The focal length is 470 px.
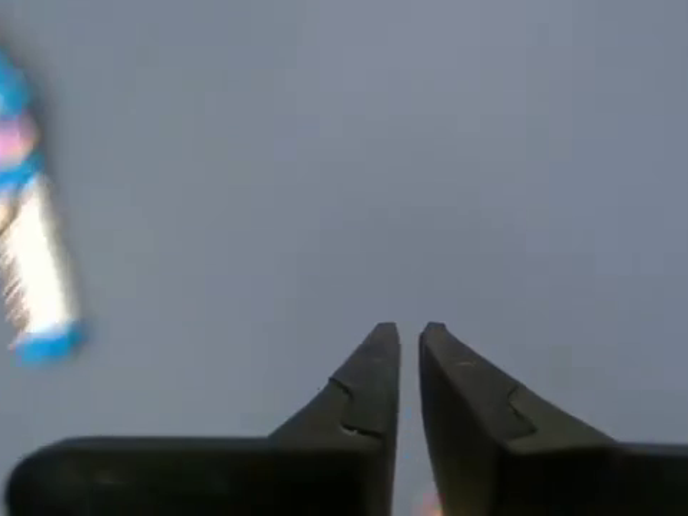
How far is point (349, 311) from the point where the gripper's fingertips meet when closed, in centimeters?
10.1

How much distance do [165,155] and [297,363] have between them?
0.12 meters

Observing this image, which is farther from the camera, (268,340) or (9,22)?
(9,22)

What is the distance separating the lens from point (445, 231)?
0.652 feet

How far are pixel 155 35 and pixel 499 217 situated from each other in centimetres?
18.0

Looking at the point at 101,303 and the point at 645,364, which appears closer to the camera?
the point at 645,364

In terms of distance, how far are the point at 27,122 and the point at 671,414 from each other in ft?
1.06

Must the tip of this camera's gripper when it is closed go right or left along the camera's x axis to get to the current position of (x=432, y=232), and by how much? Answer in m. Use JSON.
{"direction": "right", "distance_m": 0.022}

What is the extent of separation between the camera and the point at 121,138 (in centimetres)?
22.9

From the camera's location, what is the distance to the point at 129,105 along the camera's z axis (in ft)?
0.75

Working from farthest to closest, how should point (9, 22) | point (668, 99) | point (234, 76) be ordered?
point (9, 22) → point (234, 76) → point (668, 99)

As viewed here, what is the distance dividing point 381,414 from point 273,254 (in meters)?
0.16

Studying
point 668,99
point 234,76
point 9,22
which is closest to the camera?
point 668,99

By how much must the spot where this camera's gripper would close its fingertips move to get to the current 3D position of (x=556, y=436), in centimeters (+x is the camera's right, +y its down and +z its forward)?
(1.0, 0.3, -5.2)

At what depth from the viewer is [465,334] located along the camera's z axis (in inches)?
7.80

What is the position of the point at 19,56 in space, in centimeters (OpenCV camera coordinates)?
(-16.0, -9.9, 23.7)

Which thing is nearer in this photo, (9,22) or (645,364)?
(645,364)

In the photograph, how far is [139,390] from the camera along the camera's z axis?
23.0 centimetres

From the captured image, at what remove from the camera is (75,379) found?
0.776ft

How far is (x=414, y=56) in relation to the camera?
20.0cm

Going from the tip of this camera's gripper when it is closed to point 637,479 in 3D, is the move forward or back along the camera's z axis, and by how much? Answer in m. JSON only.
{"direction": "back", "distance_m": 0.074}

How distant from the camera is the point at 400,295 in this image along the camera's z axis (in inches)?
8.00

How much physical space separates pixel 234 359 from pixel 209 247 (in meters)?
0.05

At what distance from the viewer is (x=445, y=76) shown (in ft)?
0.65

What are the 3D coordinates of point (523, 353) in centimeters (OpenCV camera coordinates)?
(7.7, 4.1, 19.3)

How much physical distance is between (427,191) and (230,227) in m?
0.09

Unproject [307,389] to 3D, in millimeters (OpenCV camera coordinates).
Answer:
(-16, 60, 213)
